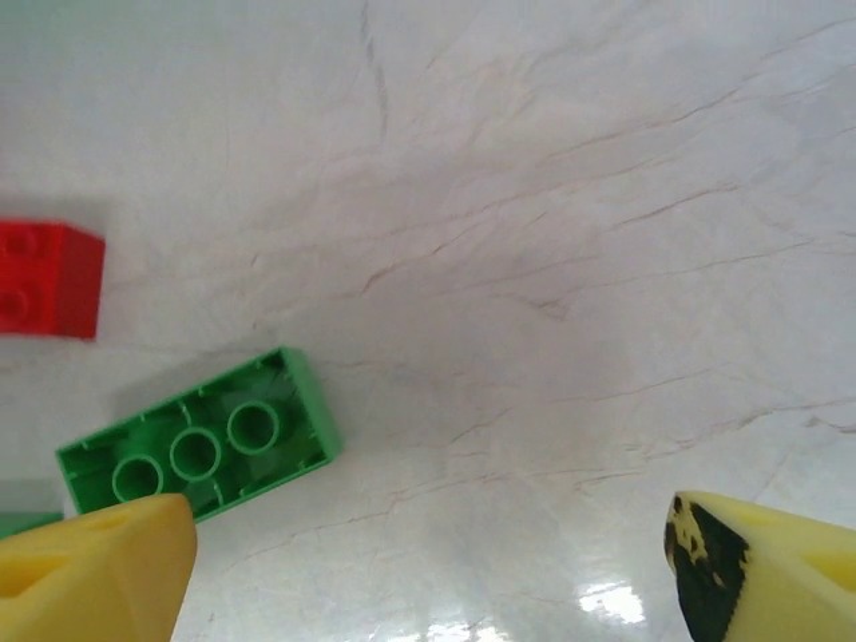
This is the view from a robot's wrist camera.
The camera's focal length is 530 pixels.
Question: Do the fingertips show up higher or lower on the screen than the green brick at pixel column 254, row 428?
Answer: The fingertips are lower in the shot.

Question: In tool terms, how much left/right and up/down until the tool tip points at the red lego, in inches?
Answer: 4.0 inches left and 1.0 inches up in the tool frame.

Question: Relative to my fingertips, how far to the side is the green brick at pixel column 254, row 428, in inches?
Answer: Close to 1.8 inches left.

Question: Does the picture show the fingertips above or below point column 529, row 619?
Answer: The fingertips appear above point column 529, row 619 in the picture.

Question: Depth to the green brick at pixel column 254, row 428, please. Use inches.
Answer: About 5.5 inches.

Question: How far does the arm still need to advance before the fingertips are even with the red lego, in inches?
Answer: About 2.5 inches.

